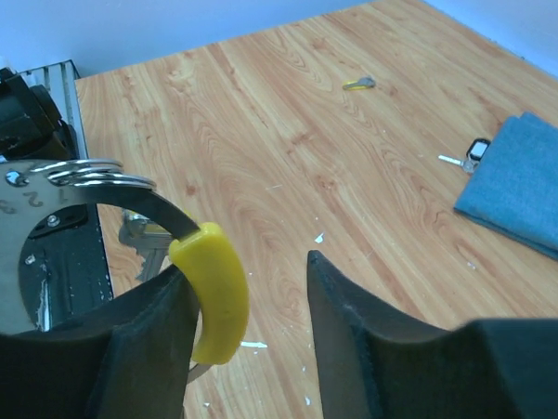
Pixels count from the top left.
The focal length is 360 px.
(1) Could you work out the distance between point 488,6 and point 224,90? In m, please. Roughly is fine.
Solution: roughly 0.51 m
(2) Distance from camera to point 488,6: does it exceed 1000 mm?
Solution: No.
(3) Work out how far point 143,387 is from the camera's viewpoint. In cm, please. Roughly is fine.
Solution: Roughly 8 cm from the viewpoint.
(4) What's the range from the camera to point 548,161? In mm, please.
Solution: The depth is 450 mm.
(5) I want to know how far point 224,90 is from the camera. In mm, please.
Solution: Approximately 590 mm.
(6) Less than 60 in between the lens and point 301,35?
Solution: Yes.
